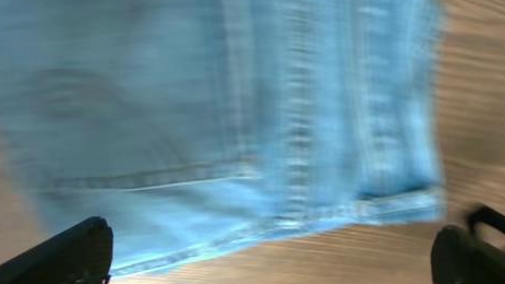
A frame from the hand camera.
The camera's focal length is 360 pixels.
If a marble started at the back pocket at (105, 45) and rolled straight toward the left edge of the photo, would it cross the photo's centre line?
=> No
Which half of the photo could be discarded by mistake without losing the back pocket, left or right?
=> Right
